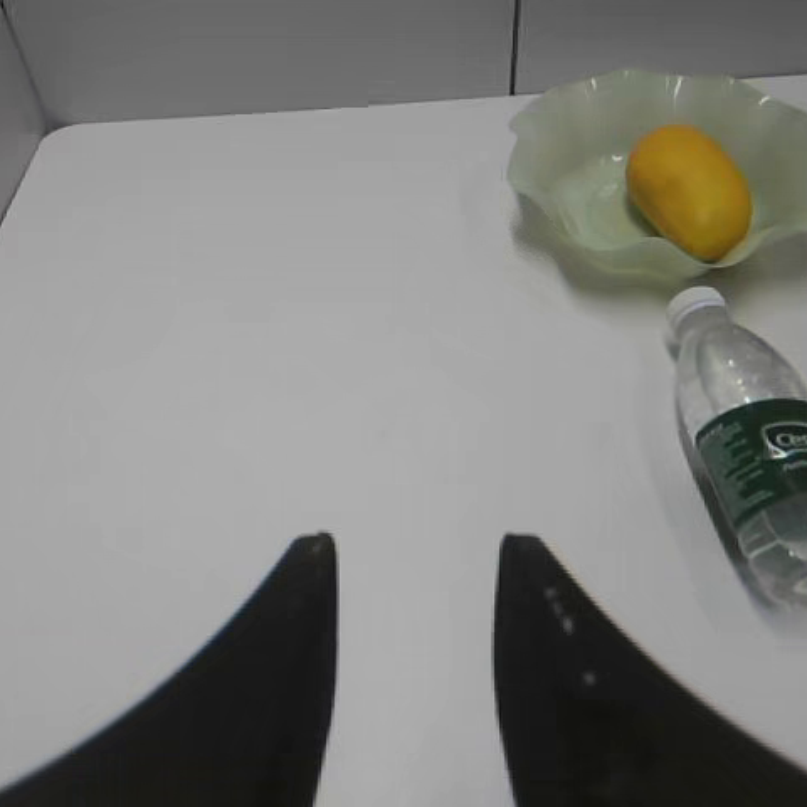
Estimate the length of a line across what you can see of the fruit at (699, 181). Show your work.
True size ≈ 6.2 cm
Opposite edges: (653, 223), (728, 156)
Size in pixels = √((728 - 653)² + (223 - 156)²) = 101 px
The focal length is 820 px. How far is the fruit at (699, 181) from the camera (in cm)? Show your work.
Distance = focal length · true size / size in pixels = 820 · 6.2 / 101 = 50.3 cm
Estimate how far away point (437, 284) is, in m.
0.538
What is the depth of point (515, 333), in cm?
50.3
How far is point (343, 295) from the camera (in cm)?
53.6
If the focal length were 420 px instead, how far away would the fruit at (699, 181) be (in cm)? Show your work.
Distance = focal length · true size / size in pixels = 420 · 6.2 / 101 = 25.8 cm
